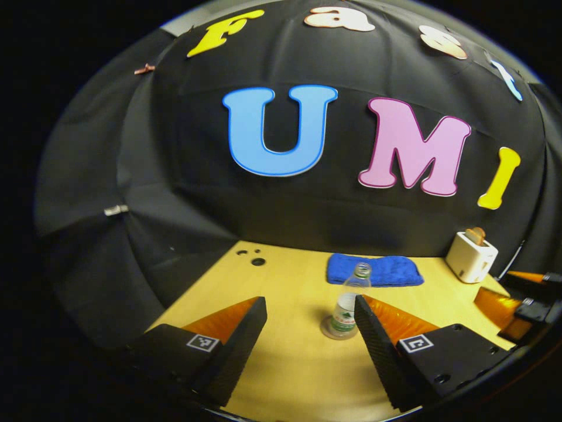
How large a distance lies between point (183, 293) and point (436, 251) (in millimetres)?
960

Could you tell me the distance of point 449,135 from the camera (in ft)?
1.171

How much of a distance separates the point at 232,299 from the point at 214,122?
62.1 centimetres

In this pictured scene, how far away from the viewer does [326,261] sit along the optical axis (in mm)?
650

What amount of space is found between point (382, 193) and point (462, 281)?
535 millimetres

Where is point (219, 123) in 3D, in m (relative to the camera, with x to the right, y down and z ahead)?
(-0.213, -0.323, 0.534)

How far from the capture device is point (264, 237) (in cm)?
71.5

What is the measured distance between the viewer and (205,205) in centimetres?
69.2

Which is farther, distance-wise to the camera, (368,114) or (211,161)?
(211,161)

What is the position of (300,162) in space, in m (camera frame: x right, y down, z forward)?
(0.054, -0.162, 0.532)

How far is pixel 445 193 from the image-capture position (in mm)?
450

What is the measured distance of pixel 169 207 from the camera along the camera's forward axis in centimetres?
68.3

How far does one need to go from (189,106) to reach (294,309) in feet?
2.679

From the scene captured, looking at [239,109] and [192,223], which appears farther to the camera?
[192,223]

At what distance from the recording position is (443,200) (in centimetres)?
46.5

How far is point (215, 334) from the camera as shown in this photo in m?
0.082

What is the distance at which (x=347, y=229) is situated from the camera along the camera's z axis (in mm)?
610

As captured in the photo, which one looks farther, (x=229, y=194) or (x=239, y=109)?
(x=229, y=194)

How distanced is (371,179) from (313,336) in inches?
20.24

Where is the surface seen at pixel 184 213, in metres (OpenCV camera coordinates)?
(-0.408, 0.010, 0.710)

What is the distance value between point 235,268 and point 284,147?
477 millimetres
